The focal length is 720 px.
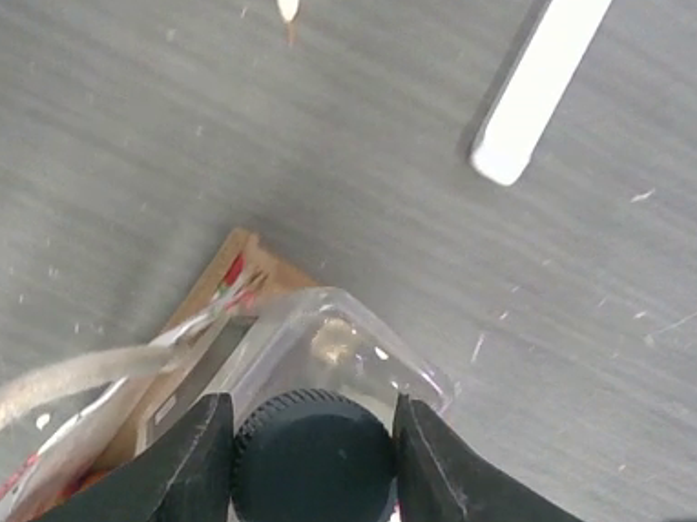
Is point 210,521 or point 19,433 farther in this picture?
point 19,433

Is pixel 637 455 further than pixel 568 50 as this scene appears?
Yes

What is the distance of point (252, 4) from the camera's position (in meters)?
0.411

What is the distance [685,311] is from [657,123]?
116mm

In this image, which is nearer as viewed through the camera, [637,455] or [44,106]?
[44,106]

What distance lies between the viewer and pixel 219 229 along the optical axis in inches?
16.18

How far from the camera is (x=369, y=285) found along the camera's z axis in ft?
1.390

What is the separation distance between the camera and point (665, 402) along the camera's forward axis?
17.68 inches

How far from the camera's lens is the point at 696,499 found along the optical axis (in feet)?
1.487

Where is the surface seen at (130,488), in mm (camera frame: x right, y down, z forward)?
(-28, 30, 90)

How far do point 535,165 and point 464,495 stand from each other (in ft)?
1.213

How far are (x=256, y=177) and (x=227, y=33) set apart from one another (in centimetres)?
8.1

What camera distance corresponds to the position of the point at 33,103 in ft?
1.300

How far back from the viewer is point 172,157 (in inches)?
16.02

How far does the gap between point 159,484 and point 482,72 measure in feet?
1.246

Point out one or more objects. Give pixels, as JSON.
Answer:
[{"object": "clear bottle", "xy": [340, 345]}]

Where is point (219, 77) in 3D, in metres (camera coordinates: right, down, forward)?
(-0.072, -0.102, 0.410)

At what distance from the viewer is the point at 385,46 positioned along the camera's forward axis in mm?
422
